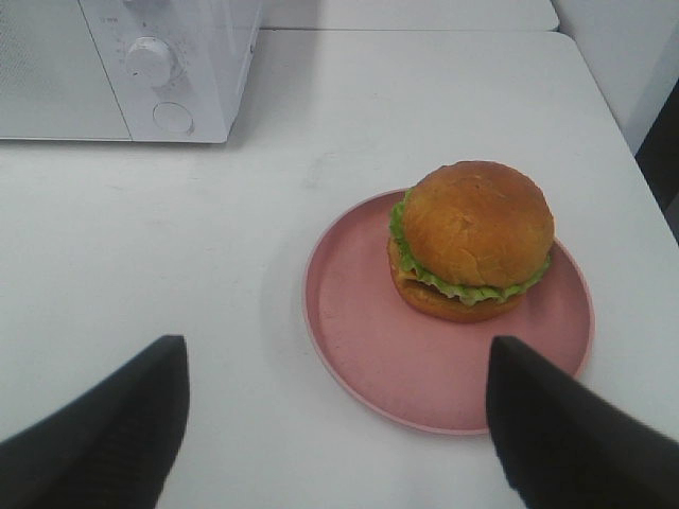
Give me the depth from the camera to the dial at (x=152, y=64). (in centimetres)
43.4 centimetres
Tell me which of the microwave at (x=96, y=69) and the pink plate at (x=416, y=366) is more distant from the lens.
the microwave
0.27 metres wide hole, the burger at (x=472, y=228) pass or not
yes
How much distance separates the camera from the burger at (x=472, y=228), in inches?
13.3 inches
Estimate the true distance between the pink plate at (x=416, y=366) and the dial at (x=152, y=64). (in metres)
0.316 metres
